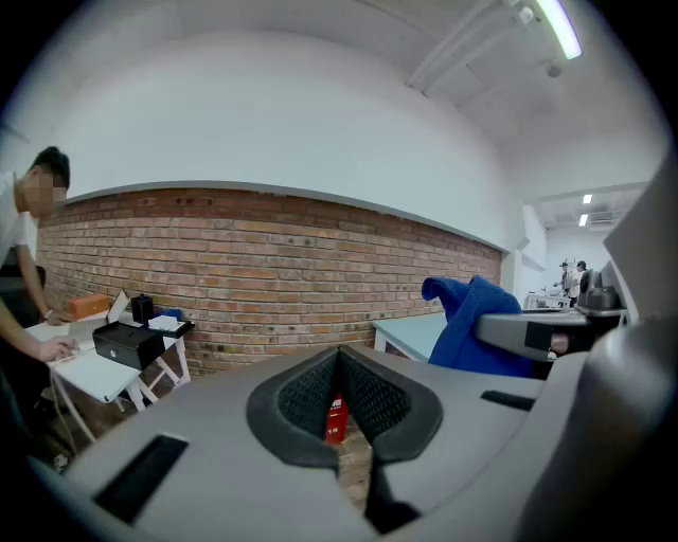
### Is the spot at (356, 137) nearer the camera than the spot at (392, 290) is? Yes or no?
yes

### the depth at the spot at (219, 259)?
I'd estimate 27.0 in.

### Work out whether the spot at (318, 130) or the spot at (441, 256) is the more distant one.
the spot at (441, 256)

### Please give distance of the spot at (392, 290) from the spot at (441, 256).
~23.1 in

